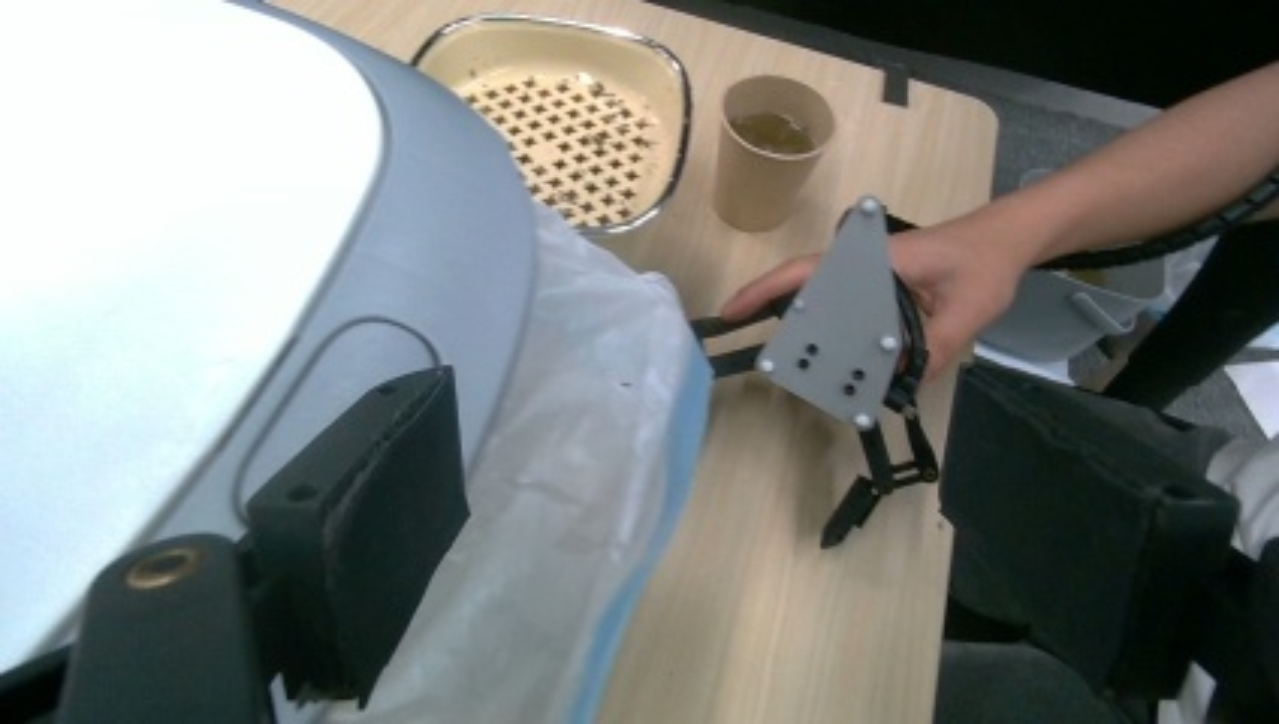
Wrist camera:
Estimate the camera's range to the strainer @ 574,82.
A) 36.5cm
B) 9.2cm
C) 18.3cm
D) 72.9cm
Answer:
A
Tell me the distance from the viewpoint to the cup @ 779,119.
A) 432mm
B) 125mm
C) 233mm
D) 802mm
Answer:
A
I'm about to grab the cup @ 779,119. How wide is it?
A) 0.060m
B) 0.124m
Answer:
A
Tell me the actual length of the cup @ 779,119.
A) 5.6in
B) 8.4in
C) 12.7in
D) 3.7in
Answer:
D
